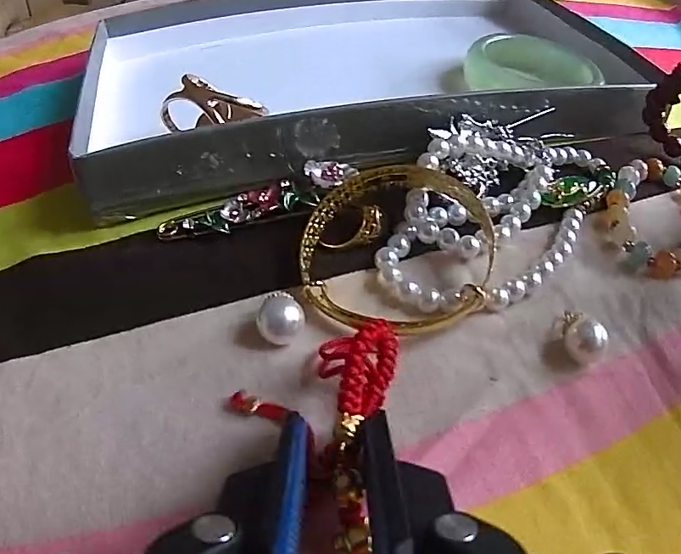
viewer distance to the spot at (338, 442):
118 mm
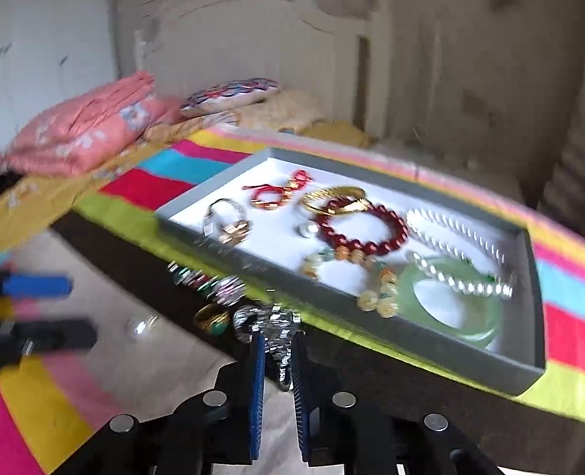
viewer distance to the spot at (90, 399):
120 mm
